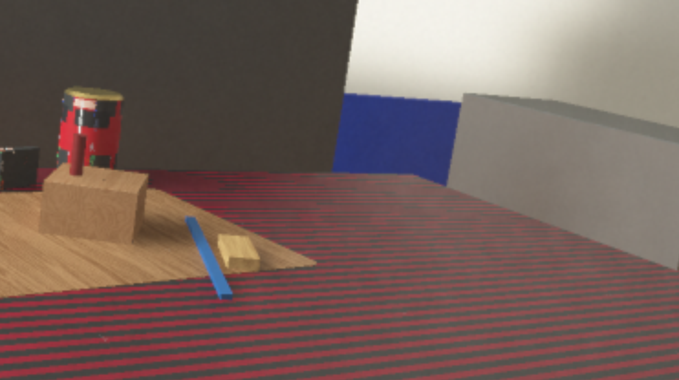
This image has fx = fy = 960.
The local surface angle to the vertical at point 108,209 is 0°.
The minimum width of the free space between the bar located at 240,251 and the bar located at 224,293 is 1.1 cm.
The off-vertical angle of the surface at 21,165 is 0°.
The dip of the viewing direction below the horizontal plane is 11°.
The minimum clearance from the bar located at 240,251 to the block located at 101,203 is 8.4 cm.
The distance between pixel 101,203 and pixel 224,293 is 18.4 cm.
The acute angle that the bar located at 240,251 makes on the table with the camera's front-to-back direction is 16°.
